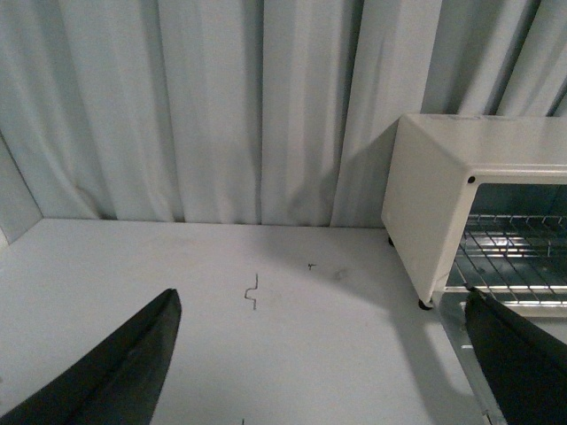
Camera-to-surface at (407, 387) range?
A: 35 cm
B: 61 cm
A
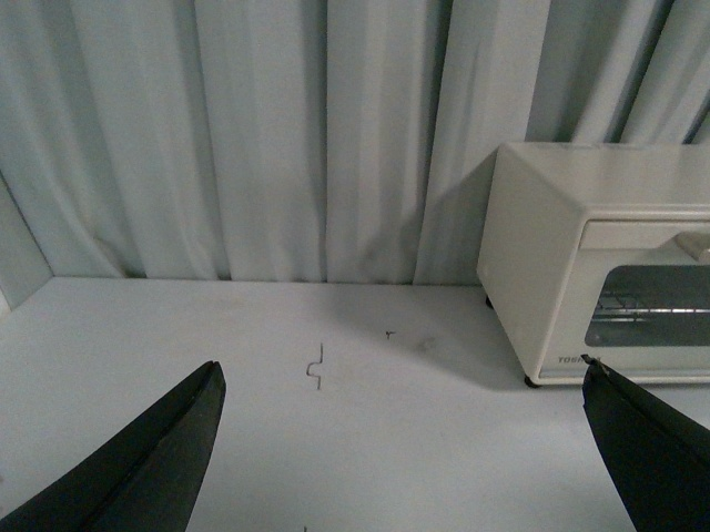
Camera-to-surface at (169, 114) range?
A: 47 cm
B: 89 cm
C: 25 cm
A
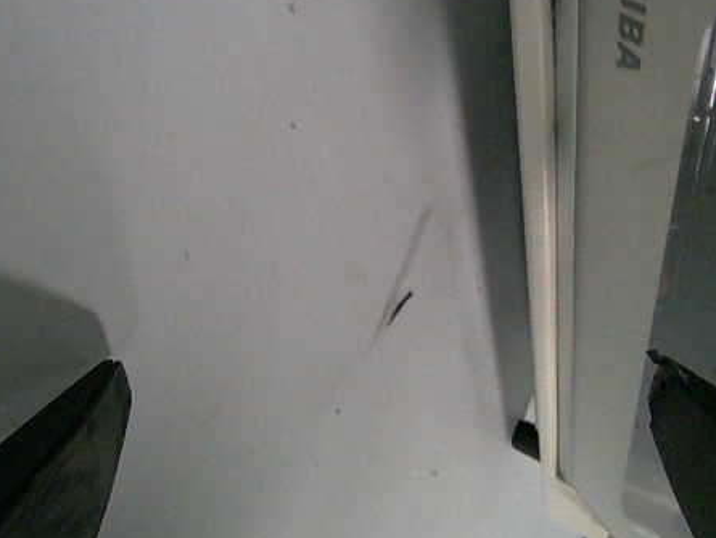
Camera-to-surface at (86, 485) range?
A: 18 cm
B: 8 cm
B
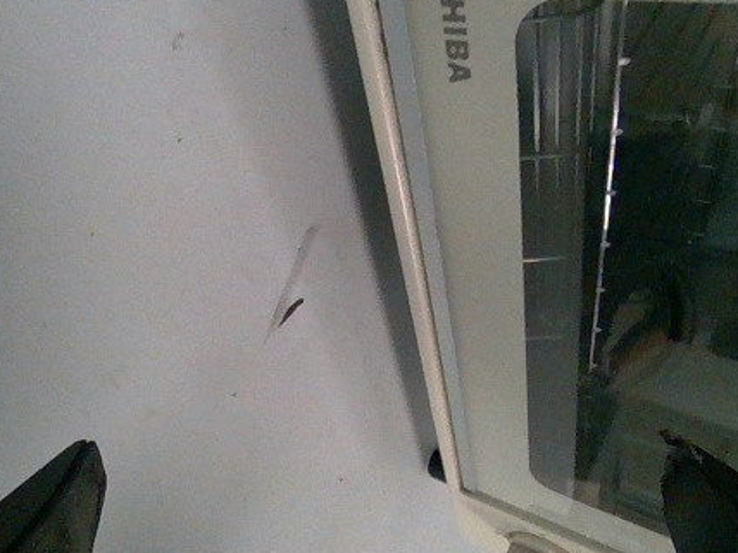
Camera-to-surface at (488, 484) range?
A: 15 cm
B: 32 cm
B
